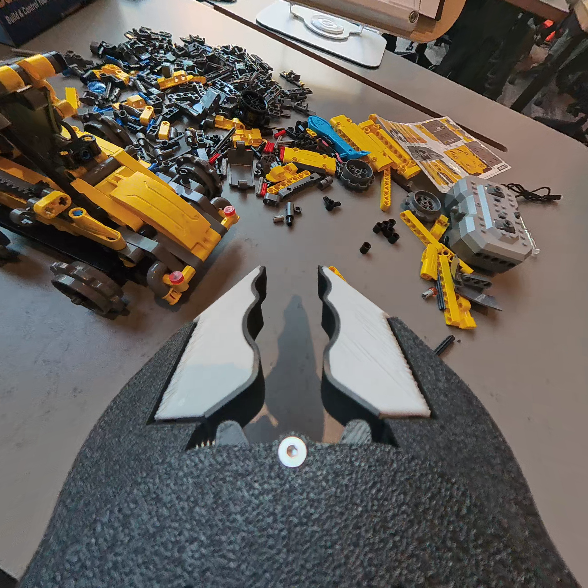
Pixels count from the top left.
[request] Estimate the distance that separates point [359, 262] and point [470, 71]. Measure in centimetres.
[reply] Somewhere around 187.3 cm.
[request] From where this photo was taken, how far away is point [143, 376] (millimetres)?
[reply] 72 mm.
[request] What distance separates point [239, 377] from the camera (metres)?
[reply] Looks like 0.072 m.
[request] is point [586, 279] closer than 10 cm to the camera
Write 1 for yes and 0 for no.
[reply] 0
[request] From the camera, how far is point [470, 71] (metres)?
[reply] About 1.350 m from the camera.
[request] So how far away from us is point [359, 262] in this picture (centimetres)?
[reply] It's 22.1 cm away.
